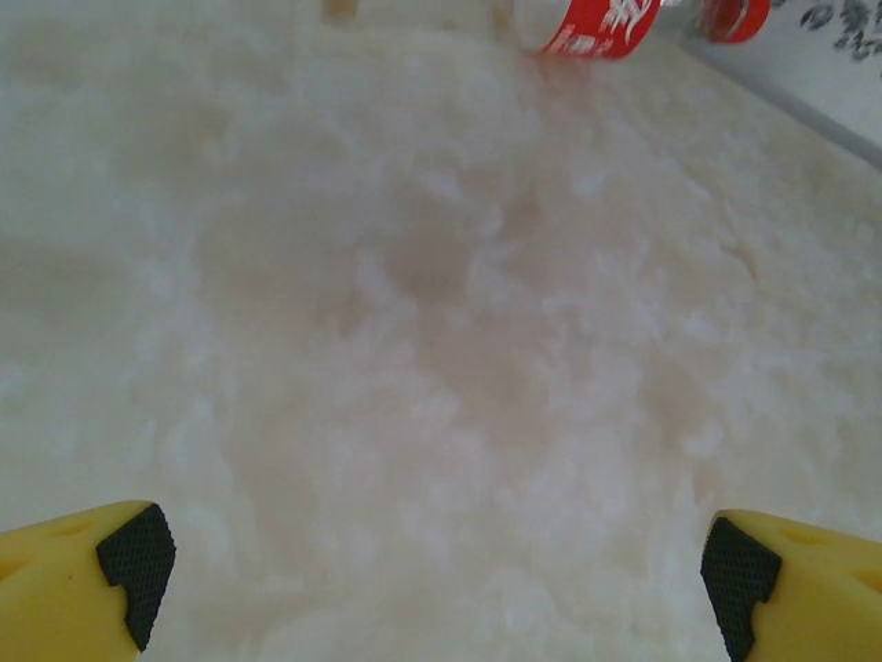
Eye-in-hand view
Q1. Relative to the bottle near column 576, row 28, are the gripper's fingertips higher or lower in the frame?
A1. Lower

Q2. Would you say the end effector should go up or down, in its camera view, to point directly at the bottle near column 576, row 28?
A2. Up

